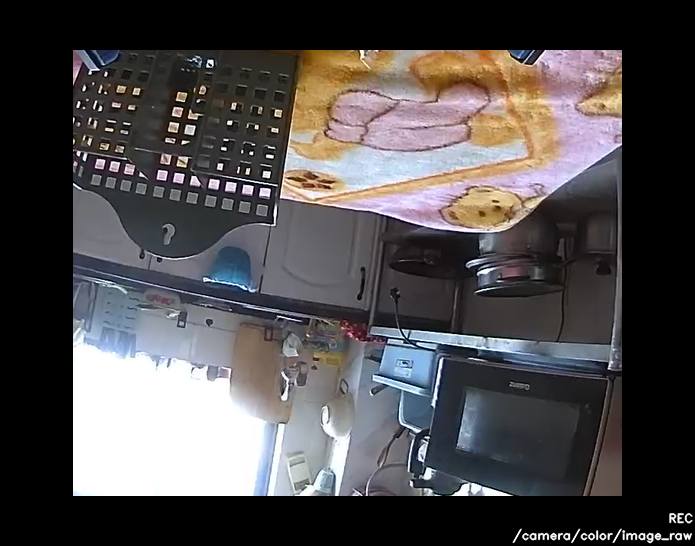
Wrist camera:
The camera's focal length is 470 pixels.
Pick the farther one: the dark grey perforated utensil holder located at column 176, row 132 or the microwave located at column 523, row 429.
The microwave.

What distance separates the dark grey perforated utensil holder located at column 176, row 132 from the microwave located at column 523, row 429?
Approx. 811 mm.

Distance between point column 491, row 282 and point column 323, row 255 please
Approx. 807 mm.

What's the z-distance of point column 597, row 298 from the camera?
Approx. 1176 mm.

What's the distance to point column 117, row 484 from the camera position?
Approx. 2095 mm.

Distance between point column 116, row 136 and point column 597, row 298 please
Approx. 1239 mm.

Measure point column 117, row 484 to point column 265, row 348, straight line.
Approx. 1124 mm.

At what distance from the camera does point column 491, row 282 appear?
Approx. 1086 mm.

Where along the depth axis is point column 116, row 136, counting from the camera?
Approx. 292 mm.

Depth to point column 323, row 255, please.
Approx. 1761 mm.

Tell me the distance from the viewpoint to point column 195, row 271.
Approx. 1618 mm.

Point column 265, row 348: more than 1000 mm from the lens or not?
Yes.

